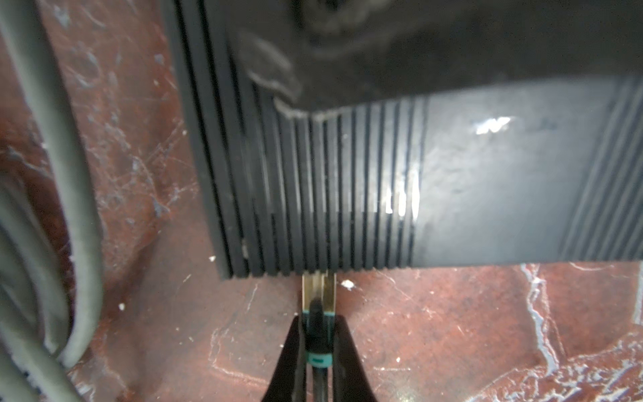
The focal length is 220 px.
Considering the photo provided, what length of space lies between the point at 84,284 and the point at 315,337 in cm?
7.8

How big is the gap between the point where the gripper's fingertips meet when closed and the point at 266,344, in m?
0.029

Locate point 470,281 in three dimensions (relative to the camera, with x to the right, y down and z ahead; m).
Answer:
(0.062, 0.031, 0.093)

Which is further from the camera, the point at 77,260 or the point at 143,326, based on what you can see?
the point at 143,326

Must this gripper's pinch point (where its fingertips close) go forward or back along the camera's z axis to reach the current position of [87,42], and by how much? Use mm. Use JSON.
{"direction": "back", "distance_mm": 28}

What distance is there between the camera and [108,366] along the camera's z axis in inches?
4.29

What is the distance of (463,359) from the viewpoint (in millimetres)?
108

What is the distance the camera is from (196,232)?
0.086m

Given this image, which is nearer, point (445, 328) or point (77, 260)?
point (77, 260)

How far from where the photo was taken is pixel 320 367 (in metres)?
0.084

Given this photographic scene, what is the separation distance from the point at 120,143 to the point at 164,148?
0.014 meters

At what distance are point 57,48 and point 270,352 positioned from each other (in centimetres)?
12.7

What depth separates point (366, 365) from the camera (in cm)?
10.9

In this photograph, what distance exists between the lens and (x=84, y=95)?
0.230 ft

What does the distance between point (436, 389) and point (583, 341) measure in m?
0.070

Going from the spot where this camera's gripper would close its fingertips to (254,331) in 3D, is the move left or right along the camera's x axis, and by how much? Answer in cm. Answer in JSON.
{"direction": "left", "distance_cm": 2.9}

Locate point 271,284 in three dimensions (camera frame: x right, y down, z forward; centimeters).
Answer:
(-2.0, 3.2, 9.4)

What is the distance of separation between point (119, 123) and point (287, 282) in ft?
0.256

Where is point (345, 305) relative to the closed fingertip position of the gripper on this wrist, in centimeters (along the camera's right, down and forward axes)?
(1.2, -0.9, 0.3)

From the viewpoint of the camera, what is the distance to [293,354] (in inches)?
2.81

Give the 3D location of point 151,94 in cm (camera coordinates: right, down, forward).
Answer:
(-5.2, -3.1, 7.0)

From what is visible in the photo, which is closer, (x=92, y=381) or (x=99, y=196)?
(x=99, y=196)

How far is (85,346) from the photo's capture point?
0.087m

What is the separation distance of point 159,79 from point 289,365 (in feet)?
0.295

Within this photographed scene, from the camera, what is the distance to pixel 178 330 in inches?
4.01
